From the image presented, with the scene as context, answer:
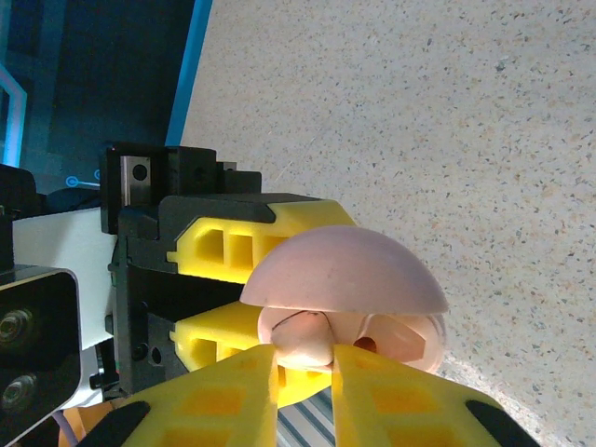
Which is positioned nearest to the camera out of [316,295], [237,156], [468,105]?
[316,295]

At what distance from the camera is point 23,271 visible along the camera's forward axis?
99 mm

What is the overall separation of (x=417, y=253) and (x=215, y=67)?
0.411 metres

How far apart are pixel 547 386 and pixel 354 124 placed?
9.74 inches

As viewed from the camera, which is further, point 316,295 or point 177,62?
point 177,62

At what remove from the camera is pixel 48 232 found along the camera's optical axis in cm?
12.3

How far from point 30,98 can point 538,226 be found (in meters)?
0.639

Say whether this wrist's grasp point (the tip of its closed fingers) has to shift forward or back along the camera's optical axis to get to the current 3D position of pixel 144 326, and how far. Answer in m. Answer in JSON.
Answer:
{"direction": "forward", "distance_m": 0.040}

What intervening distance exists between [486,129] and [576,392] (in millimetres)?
173

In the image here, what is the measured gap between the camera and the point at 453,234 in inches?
10.50

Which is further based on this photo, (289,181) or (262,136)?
(262,136)

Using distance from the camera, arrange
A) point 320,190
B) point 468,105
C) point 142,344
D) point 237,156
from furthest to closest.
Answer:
1. point 237,156
2. point 320,190
3. point 468,105
4. point 142,344

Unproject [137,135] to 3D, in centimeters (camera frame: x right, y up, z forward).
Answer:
(-28.1, 15.9, 63.0)

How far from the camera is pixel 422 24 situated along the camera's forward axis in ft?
0.965

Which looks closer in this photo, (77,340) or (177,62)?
(77,340)

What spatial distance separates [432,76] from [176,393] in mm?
293

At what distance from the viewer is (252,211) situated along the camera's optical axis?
0.108 metres

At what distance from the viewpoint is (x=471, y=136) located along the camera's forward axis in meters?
0.261

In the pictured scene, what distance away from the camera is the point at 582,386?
0.682ft

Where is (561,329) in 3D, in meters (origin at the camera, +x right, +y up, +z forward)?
(0.157, -0.061, 0.216)

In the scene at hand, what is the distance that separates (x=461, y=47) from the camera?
27.0 cm

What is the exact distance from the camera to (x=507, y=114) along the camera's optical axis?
0.244 m

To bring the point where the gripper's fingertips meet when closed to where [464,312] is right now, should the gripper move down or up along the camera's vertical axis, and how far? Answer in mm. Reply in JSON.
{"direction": "down", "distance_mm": 26}

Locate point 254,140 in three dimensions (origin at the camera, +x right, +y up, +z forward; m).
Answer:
(-0.055, 0.107, 0.449)

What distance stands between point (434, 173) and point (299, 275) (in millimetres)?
233

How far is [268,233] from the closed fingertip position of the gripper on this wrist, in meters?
0.037

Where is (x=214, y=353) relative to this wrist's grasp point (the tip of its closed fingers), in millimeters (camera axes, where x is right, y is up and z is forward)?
(-30, -8, 29)
